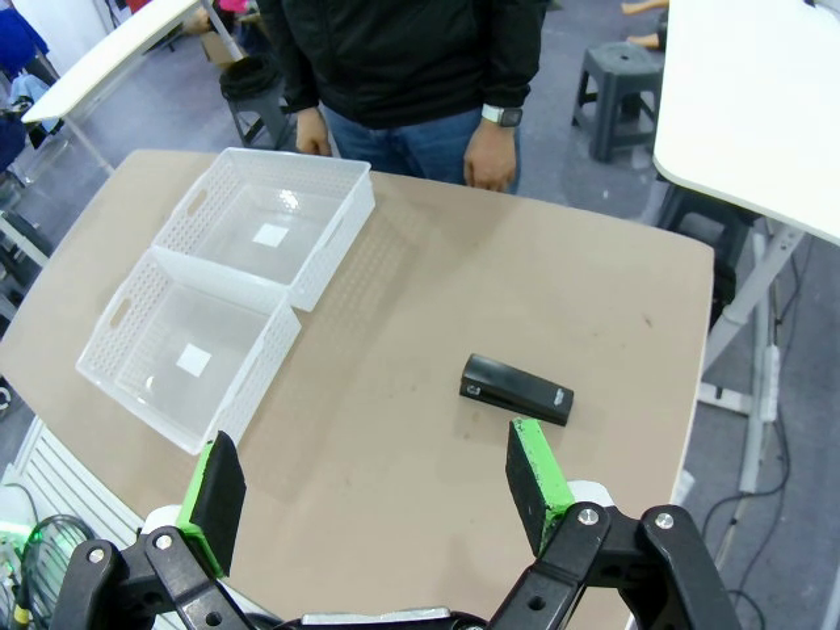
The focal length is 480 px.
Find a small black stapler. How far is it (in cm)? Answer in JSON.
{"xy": [491, 381], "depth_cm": 45.7}
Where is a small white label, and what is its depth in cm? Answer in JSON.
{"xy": [193, 360], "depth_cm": 59.9}
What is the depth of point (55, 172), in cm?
288.6
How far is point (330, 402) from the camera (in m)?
0.534
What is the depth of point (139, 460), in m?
0.545
